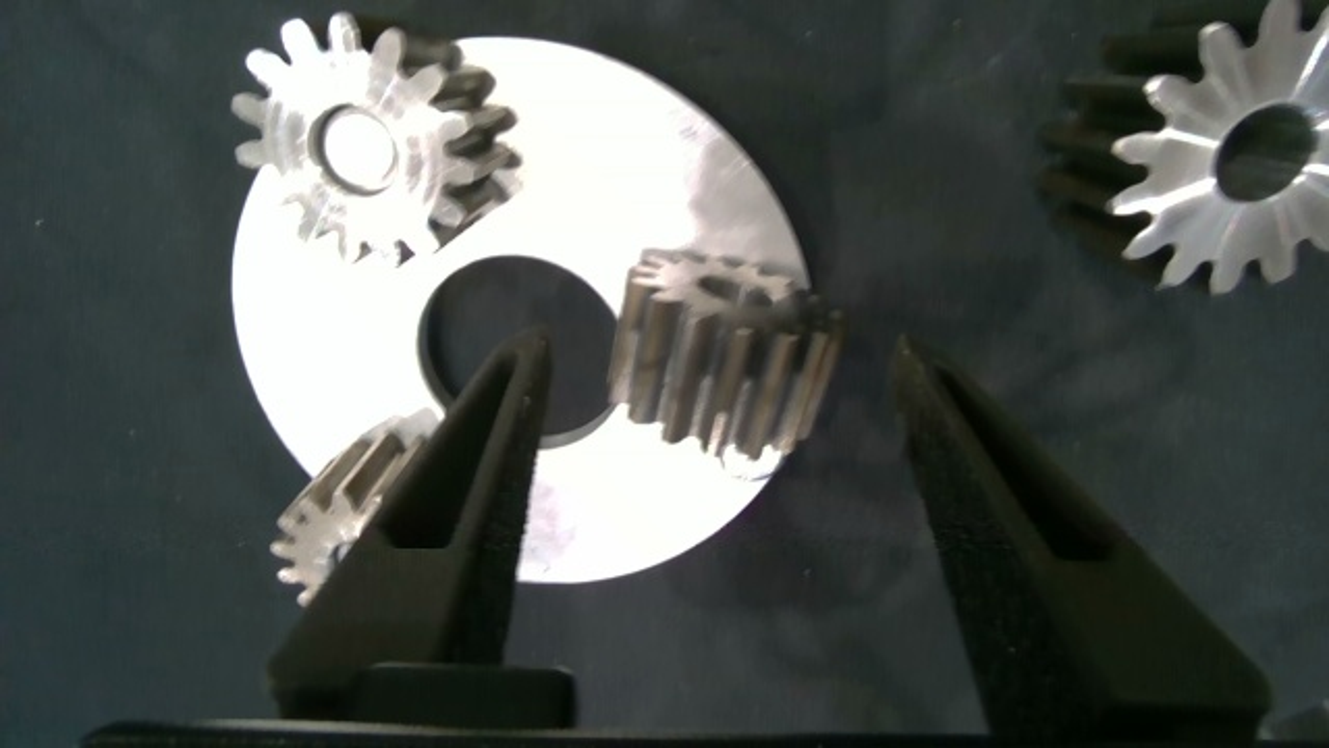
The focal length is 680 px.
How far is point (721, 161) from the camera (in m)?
0.14
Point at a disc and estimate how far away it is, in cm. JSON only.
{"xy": [621, 188], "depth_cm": 14.0}
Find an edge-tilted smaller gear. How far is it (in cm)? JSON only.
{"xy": [715, 375], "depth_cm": 11.6}
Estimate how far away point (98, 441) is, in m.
0.18
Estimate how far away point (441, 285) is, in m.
0.16
